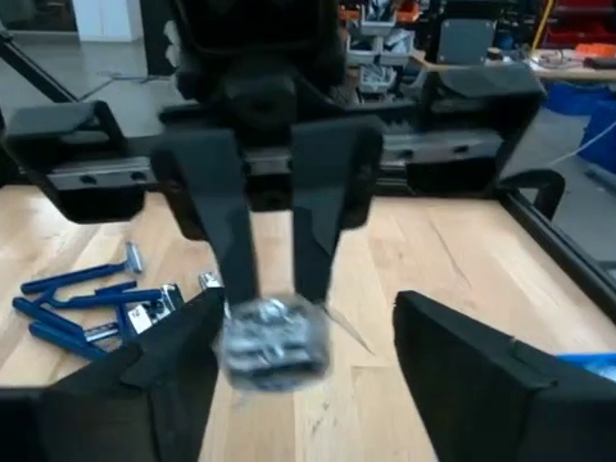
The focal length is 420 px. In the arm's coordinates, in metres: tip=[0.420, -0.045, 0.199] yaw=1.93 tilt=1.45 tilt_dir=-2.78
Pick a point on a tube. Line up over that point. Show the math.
Tube: at (270, 340)
Going straight down, the gripper lands at: (305, 310)
Error right in the picture ≈ -0.010 m
Error up in the picture ≈ -0.006 m
Picture right, in the arm's axes = (cos(yaw), sin(yaw)) = (cos(1.93), sin(1.93)) = (-0.352, 0.936)
Picture up, in the arm's axes = (-sin(yaw), cos(yaw)) = (-0.936, -0.352)
Move = error right × picture right + error up × picture up = -0.010 × (-0.352, 0.936) + (-0.006) × (-0.936, -0.352) = (0.009, -0.007) m
Goal = tip + move = (0.420, -0.045) + (0.009, -0.007) = (0.429, -0.052) m
Length of the move = √(0.009² + (-0.007)²) = 0.011 m
Lined up already (within 0.02 m)? 0.011 < 0.02, so yes
